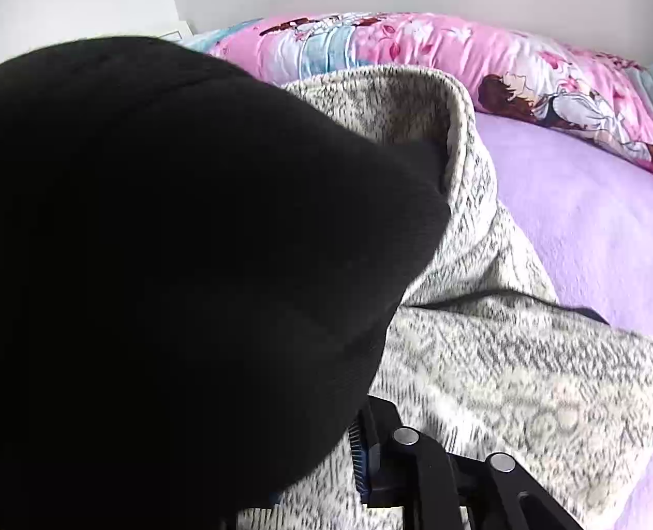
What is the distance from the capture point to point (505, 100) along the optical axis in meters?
0.477

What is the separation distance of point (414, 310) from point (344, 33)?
689 millimetres

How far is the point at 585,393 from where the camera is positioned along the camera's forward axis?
0.108 metres

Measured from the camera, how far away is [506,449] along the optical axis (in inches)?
3.94

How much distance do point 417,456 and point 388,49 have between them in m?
0.708

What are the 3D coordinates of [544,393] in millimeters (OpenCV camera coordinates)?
(106, 58, 118)

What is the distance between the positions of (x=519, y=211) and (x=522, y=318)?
0.550ft

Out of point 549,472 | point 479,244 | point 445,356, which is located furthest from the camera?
point 479,244

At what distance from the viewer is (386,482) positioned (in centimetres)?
6.3

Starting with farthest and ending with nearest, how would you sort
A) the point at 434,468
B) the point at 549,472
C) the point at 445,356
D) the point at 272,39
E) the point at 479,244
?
the point at 272,39, the point at 479,244, the point at 445,356, the point at 549,472, the point at 434,468

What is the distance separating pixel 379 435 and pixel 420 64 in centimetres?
67.4

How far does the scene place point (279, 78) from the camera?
71.2 centimetres

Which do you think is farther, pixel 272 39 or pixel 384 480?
pixel 272 39

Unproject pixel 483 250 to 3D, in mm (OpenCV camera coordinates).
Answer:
(93, -10, 174)

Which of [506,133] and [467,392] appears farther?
[506,133]

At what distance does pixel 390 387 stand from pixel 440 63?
629 mm

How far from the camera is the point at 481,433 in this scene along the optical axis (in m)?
0.109

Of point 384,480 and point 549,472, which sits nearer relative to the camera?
point 384,480

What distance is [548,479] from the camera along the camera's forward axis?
8.4 centimetres

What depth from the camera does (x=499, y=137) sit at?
42.2cm

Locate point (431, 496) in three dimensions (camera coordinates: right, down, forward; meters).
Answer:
(0.022, 0.047, 0.050)

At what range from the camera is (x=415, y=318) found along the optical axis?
6.40 inches

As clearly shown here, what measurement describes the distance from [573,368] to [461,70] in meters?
0.591
